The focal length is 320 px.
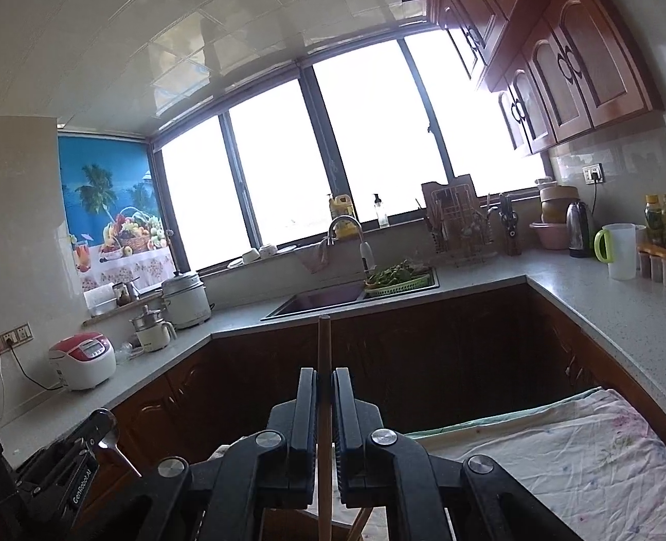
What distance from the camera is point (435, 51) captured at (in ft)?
5.169

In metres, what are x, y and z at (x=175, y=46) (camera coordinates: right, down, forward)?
(-0.789, -1.186, 1.185)

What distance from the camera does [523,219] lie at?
1.368 metres

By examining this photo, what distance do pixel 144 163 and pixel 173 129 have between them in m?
0.343

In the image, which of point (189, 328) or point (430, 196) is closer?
point (430, 196)

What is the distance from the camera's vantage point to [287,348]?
52.63 inches

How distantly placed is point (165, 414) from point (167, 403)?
0.050 m

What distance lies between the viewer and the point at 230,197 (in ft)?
6.936

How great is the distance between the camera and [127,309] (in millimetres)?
1537

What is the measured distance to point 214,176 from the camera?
6.934 feet

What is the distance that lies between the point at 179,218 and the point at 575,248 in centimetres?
253.4

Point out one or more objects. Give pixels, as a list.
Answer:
- wooden chopstick [324,348]

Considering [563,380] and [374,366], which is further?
[374,366]

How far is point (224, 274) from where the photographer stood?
6.651 feet

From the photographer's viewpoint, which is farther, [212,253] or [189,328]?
[212,253]

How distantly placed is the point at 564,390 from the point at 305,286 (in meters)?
1.446

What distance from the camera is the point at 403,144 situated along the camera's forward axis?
1758 millimetres

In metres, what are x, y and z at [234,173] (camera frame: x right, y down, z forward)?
(-0.673, -0.686, 2.058)
